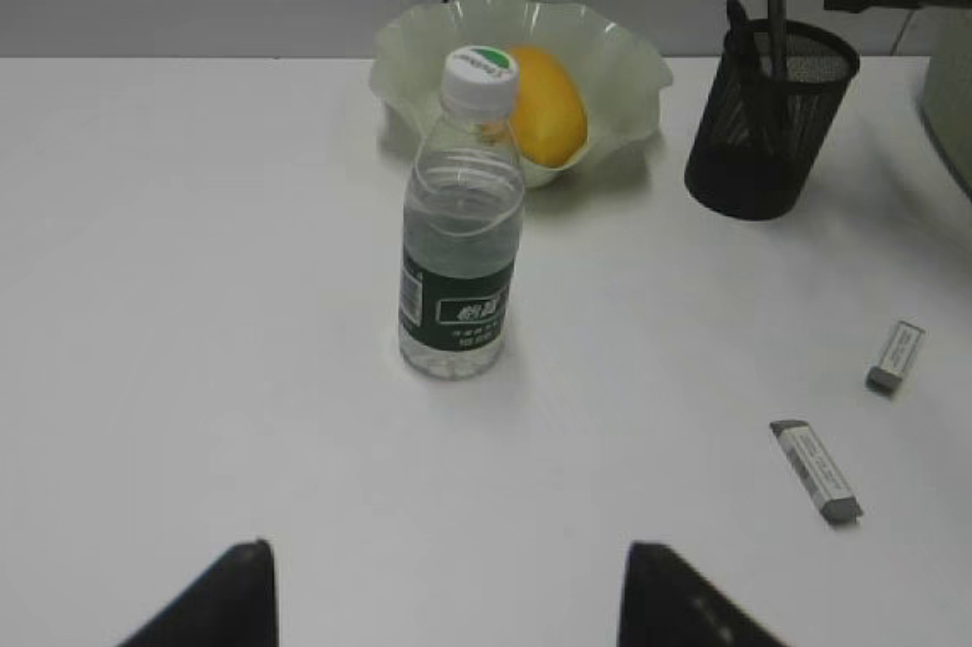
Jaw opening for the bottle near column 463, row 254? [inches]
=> Approximately 2.2 in.
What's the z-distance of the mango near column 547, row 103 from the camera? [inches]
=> About 21.9 in from the camera.
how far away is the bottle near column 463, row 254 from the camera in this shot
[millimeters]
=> About 394 mm from the camera.
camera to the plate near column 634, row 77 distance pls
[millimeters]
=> That's 602 mm.
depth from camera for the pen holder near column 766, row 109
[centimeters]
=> The pen holder near column 766, row 109 sits about 51.2 cm away.
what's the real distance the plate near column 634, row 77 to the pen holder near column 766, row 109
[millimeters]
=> 119 mm or so.
